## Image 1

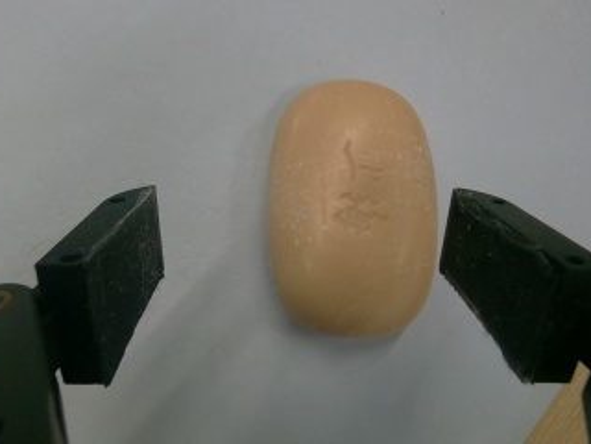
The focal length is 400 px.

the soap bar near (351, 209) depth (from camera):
13.0 centimetres
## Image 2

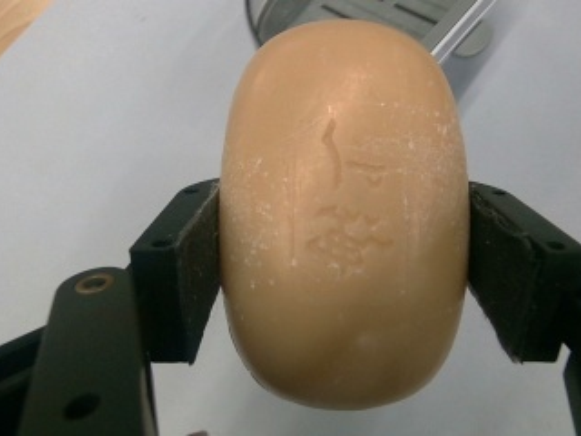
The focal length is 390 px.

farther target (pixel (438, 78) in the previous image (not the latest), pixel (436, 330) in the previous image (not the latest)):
pixel (438, 78) in the previous image (not the latest)
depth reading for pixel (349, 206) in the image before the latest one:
13.0 centimetres
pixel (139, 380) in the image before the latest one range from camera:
13.4 centimetres
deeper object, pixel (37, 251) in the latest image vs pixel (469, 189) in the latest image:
pixel (37, 251) in the latest image
